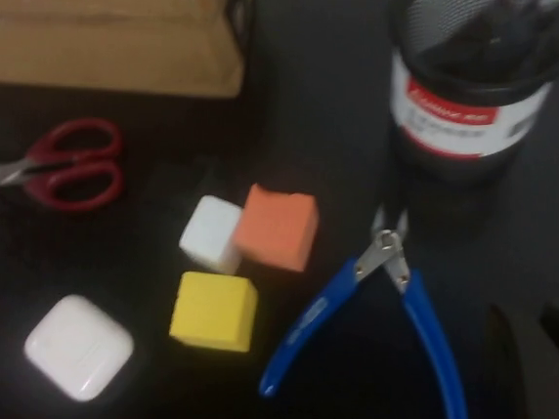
[request] How wide is the orange block where the fingers would close on it?
Options: 269 millimeters | 145 millimeters | 42 millimeters | 78 millimeters
[reply] 42 millimeters
[request] Estimate, in the real 3D scene, the distance from the orange block at x=276, y=231 to the pliers at x=384, y=253.
Options: 119 millimeters | 65 millimeters
[reply] 65 millimeters
[request] I want to know how far the orange block is from the camera.
Options: 314 millimeters | 623 millimeters
[reply] 314 millimeters
